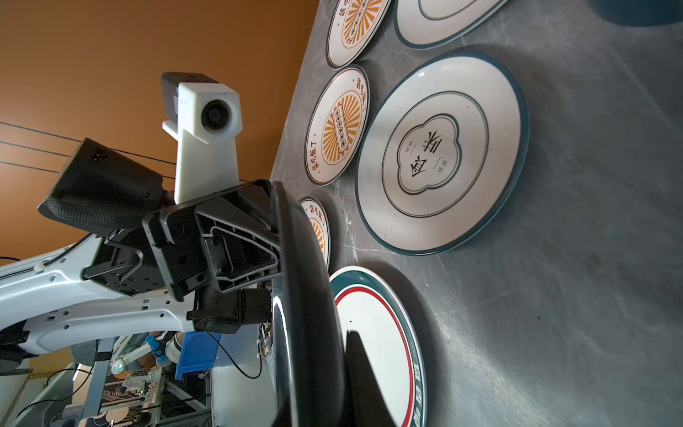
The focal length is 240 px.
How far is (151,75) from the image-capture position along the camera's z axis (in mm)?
523

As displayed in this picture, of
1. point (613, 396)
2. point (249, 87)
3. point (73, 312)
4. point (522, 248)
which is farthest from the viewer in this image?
point (249, 87)

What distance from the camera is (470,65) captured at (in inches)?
8.03

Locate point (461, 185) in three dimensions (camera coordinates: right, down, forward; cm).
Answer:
(11.1, -1.7, 20.9)

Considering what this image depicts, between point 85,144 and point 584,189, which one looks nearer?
point 584,189

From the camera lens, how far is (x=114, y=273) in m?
0.241

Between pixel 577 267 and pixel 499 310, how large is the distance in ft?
0.175

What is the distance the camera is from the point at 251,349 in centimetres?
56.0

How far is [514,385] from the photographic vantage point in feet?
0.519

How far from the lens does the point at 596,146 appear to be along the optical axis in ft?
0.475

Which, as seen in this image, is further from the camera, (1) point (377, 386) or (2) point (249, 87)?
(2) point (249, 87)

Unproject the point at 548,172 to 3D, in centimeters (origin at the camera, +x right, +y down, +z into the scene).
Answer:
(14.5, -2.1, 16.2)

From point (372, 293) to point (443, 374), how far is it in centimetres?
9.2

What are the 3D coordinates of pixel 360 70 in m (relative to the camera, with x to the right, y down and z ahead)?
(0.039, -0.183, 0.344)

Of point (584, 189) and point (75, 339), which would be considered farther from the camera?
point (75, 339)

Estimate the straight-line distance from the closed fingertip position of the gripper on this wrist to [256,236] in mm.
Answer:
82

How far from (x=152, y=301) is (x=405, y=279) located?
38.4 cm

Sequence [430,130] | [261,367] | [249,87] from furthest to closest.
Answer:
1. [249,87]
2. [261,367]
3. [430,130]

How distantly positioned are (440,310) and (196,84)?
243mm

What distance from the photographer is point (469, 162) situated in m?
0.206

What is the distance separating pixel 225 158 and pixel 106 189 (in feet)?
0.331

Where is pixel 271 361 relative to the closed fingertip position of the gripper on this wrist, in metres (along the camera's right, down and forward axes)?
(-0.117, 0.225, 0.361)

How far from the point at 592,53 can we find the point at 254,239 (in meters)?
0.243

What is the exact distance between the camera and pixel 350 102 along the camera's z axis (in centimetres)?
37.4

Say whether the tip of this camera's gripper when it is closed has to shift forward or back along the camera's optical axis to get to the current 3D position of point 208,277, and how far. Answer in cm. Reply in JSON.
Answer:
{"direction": "forward", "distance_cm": 9.1}

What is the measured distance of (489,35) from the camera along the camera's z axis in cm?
21.3

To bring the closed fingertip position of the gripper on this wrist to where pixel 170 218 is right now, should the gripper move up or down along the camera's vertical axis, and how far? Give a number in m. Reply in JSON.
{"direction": "up", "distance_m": 0.043}
